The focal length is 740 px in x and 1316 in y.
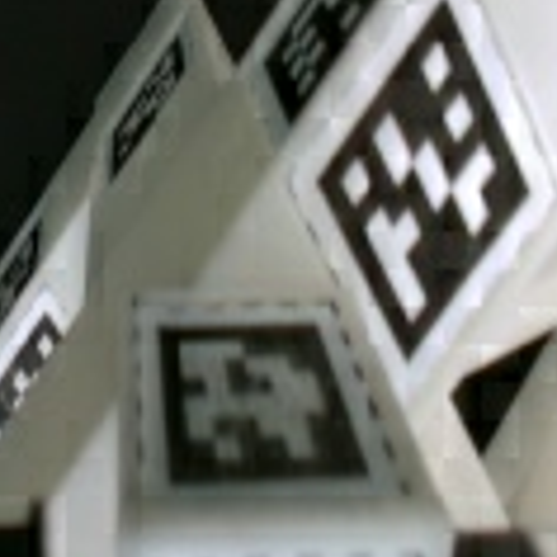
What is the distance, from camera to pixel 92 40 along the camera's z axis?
0.593 ft

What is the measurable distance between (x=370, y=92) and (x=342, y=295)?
1.5 centimetres

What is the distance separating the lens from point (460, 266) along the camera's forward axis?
10.1 cm

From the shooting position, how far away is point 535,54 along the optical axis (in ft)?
0.32

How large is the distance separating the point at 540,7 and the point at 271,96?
0.113 feet

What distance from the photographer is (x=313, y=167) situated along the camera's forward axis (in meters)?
0.09

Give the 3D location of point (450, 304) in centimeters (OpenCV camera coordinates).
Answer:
(2.2, 0.2, 10.2)

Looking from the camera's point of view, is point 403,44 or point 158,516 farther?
point 403,44

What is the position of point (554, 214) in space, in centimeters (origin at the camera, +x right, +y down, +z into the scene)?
(3.5, -0.5, 10.2)

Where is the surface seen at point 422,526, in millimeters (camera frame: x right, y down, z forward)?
(12, 12, 67)

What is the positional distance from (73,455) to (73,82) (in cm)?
9.7

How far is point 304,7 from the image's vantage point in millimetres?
111

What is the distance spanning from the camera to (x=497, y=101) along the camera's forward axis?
0.317ft

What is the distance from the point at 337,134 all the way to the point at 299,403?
25mm

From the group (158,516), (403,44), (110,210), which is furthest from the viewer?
(110,210)

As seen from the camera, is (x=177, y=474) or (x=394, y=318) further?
(x=394, y=318)

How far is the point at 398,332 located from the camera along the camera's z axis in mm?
101

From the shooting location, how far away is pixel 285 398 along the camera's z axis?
0.250 feet

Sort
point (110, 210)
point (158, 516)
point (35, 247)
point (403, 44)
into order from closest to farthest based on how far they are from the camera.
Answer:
point (158, 516) < point (403, 44) < point (110, 210) < point (35, 247)

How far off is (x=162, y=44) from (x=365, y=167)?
0.263ft

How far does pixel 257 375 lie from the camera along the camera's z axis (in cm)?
7.9

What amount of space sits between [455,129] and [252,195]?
0.03 metres

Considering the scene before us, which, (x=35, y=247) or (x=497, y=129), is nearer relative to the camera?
(x=497, y=129)
